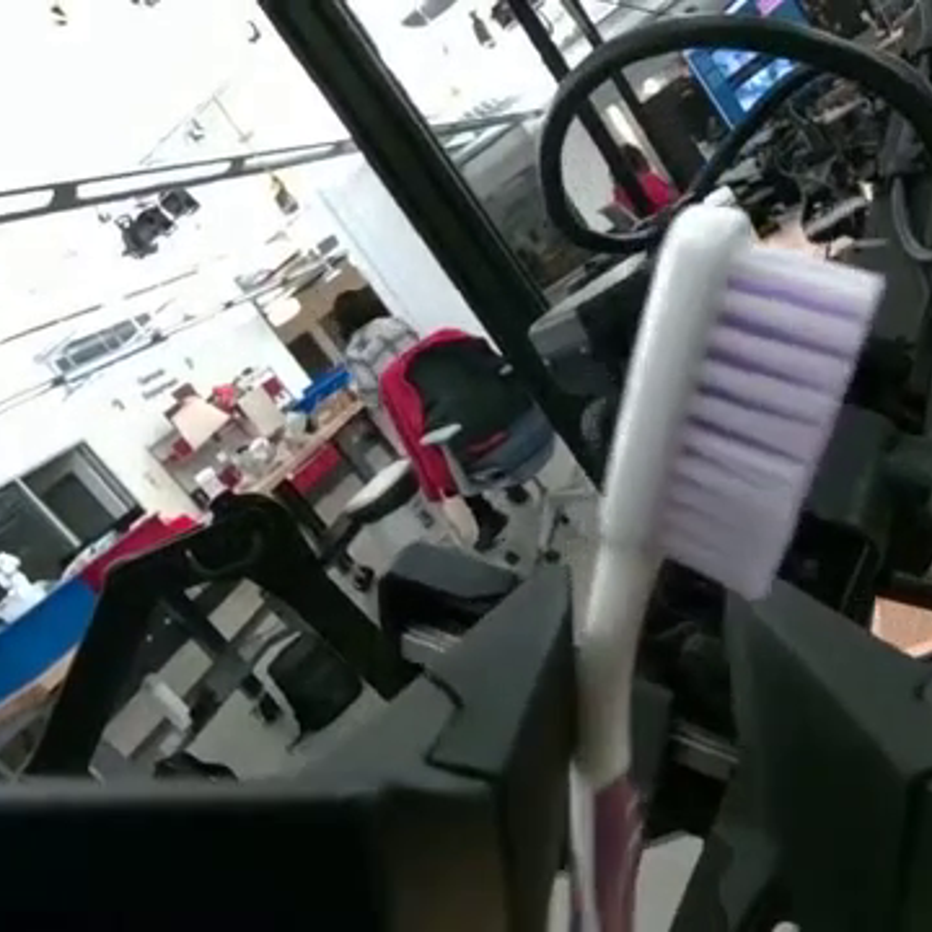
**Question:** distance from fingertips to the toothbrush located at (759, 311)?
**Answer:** 4.6 cm

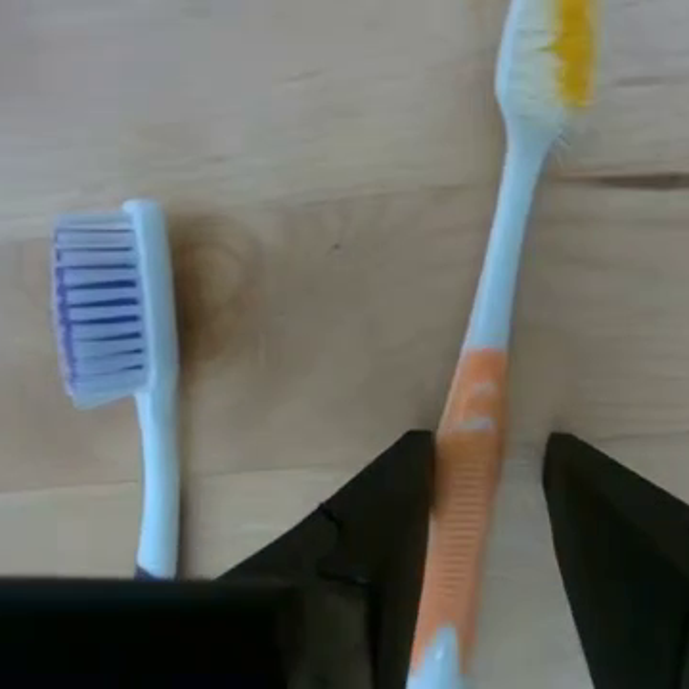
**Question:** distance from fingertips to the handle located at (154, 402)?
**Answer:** 5.7 cm

